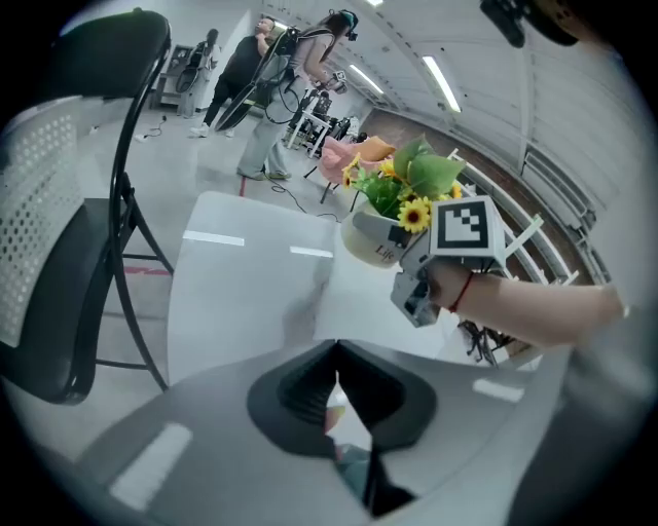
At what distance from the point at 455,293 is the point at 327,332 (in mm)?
197

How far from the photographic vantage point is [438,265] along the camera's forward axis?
0.17 m

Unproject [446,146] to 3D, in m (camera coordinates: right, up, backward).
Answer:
(2.777, 2.882, -2.761)

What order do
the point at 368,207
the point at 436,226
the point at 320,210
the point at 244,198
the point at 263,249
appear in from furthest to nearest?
the point at 320,210 > the point at 244,198 > the point at 263,249 > the point at 368,207 > the point at 436,226

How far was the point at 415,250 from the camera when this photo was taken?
169 mm

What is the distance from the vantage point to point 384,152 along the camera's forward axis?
59.54 inches

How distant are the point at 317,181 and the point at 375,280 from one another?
202.6 cm

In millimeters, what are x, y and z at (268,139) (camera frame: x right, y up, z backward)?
(-545, 1046, -1043)

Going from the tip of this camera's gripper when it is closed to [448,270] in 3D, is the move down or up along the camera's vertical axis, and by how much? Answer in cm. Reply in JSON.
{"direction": "up", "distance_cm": 4.5}

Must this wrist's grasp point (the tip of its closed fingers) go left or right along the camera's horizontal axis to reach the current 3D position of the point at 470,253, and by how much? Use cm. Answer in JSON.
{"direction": "right", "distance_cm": 12.4}

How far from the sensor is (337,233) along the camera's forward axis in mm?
472

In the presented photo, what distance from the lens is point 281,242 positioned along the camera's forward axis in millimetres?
313

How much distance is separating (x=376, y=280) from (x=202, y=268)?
399mm

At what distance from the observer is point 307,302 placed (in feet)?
0.86

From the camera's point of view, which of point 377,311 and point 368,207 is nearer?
point 368,207

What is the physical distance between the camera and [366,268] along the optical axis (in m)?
0.44

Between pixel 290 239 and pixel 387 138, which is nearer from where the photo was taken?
pixel 290 239

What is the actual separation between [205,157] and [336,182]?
1341mm

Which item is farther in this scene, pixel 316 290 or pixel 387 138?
pixel 387 138

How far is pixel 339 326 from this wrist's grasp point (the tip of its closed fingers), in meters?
0.17

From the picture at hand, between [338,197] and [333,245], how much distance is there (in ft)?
6.09

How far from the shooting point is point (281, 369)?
67 mm

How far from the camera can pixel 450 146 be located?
105.79 inches

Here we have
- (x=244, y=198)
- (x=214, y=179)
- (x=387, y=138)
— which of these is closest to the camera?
(x=244, y=198)

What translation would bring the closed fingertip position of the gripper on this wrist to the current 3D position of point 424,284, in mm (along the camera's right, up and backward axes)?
(106, 27, -69)

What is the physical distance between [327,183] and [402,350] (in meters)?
2.37

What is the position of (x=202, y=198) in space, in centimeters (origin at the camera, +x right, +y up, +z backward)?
(-27.8, 13.7, -25.6)
